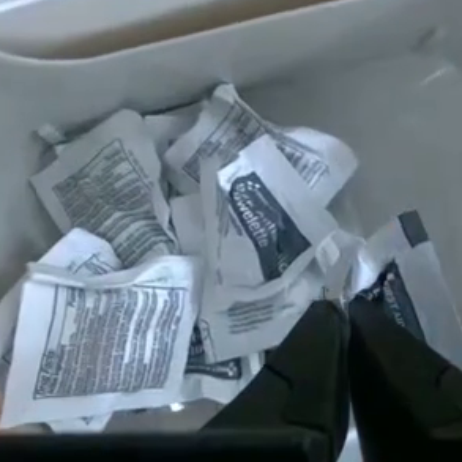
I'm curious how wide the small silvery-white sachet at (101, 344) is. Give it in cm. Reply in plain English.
Edge to edge, the small silvery-white sachet at (101, 344) spans 5 cm.
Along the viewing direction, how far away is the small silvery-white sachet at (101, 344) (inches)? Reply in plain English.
The estimated depth of the small silvery-white sachet at (101, 344) from the camera is 6 in.
